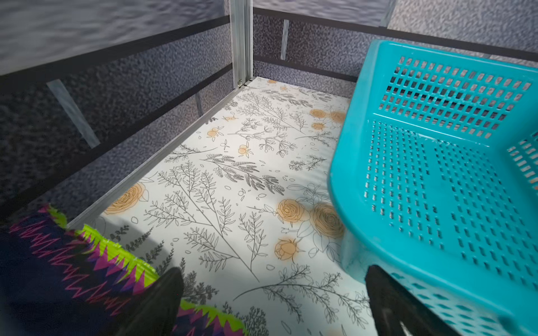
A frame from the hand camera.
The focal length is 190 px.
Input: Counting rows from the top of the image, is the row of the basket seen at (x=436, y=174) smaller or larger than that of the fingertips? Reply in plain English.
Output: The row number is smaller for the basket seen at (x=436, y=174).
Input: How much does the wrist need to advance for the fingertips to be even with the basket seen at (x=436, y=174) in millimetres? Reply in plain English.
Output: Only counting the approach direction, the basket seen at (x=436, y=174) is forward of the fingertip plane by 153 millimeters.
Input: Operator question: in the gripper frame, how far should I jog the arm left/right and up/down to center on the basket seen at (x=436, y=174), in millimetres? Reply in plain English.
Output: The alignment correction needed for the basket seen at (x=436, y=174) in the end effector's frame is 215 millimeters to the right and 31 millimeters down.
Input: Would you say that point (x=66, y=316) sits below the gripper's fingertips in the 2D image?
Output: Yes.
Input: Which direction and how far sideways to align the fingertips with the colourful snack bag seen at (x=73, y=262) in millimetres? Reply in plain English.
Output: In the left-right direction, the colourful snack bag seen at (x=73, y=262) is displaced from the claw by 126 millimeters to the left.
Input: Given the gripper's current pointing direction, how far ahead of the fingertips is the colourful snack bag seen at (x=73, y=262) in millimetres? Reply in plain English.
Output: The axial distance from the jaws to the colourful snack bag seen at (x=73, y=262) is 19 millimeters.
